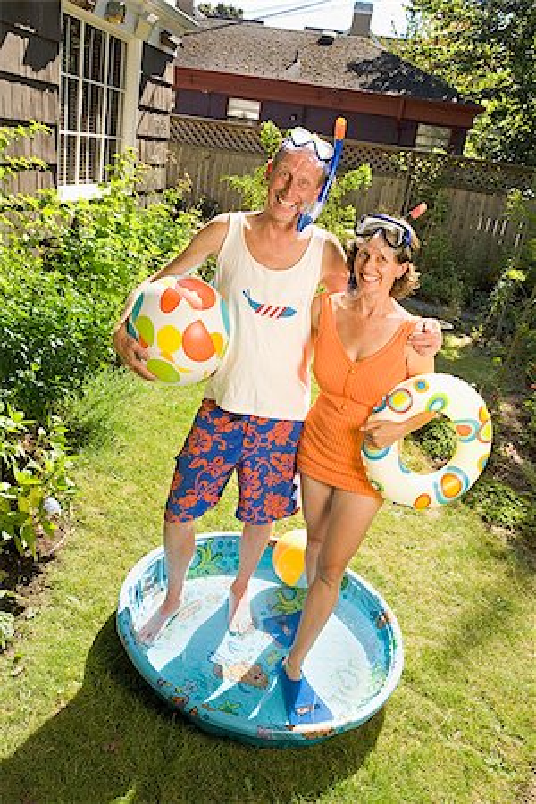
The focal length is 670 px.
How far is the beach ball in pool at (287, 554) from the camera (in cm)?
299.0
